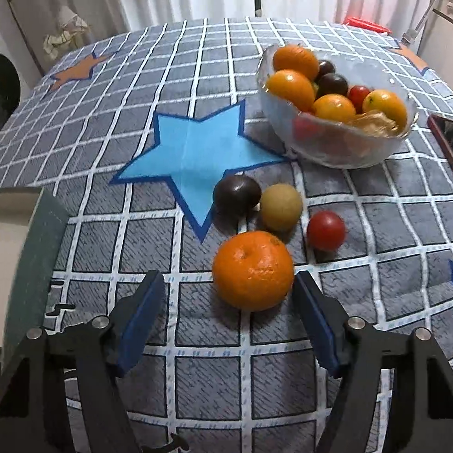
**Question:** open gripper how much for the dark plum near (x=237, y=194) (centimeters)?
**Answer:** Approximately 2.7 cm.

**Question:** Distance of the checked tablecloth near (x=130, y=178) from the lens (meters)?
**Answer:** Its depth is about 0.169 m.

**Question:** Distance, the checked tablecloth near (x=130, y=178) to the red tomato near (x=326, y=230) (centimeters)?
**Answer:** About 13.7 cm.

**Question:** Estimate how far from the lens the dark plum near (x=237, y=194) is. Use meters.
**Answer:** 0.135 m from the camera.

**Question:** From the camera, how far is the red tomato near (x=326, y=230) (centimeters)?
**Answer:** The red tomato near (x=326, y=230) sits about 12.2 cm away.

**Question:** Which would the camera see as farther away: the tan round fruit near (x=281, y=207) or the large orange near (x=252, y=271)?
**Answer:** Farther: the tan round fruit

